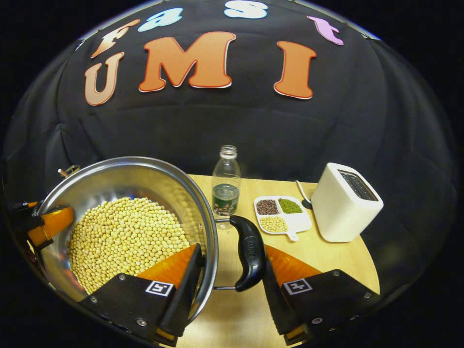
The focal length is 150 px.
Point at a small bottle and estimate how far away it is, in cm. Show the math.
Position in the image: (226, 173)
Opposite edges: (212, 181), (239, 181)
Apparent span = 239 - 212 = 27 px
Real span ≈ 5.5 cm
Distance from the camera = focal length × real span / apparent span = 150 × 5.5 / 27 = 30.6 cm
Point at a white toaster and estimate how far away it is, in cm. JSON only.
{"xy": [346, 201], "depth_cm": 26.1}
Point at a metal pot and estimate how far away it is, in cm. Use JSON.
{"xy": [123, 177], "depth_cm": 20.5}
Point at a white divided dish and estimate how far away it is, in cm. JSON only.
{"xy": [297, 219], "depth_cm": 38.2}
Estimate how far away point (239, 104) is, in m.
0.509
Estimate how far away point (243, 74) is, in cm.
43.5
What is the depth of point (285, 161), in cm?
63.5
